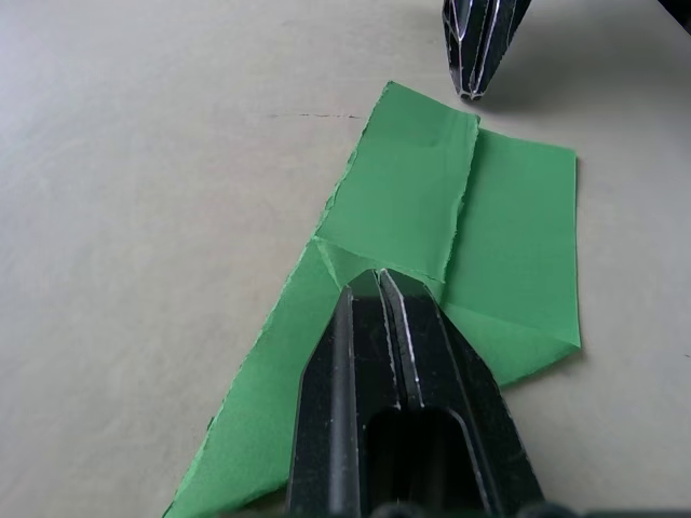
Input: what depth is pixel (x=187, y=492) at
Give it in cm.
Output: 7.4 centimeters
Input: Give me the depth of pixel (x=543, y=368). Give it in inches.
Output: 3.8 inches
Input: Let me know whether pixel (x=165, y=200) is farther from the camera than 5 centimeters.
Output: yes
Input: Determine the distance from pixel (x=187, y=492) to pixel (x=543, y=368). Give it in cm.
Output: 7.7 centimeters
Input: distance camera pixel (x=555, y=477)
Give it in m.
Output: 0.084 meters
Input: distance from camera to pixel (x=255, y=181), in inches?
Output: 5.0 inches
